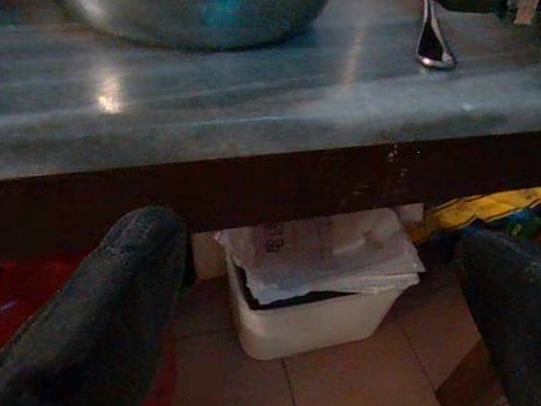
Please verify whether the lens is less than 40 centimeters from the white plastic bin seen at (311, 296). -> no
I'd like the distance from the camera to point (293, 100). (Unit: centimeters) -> 16.4 centimeters
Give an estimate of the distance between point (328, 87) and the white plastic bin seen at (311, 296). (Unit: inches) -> 21.1 inches
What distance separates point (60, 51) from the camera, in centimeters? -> 17.7 centimeters
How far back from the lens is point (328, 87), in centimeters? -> 17.4 centimeters
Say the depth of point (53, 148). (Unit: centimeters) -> 14.2 centimeters
